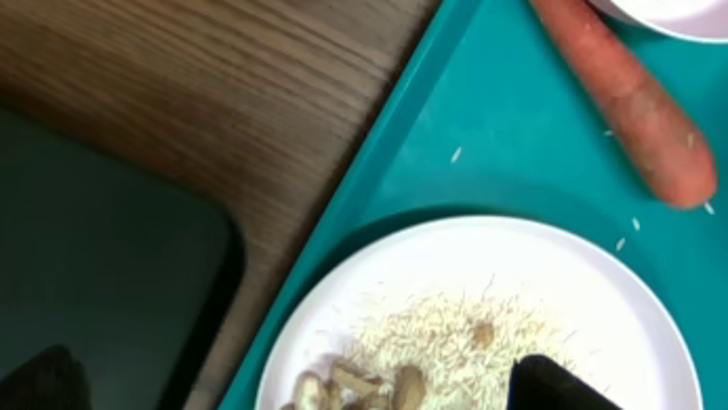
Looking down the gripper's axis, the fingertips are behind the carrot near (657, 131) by 17.4 cm.
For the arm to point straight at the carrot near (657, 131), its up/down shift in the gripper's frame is 4.3 cm down.
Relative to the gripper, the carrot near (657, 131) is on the right.
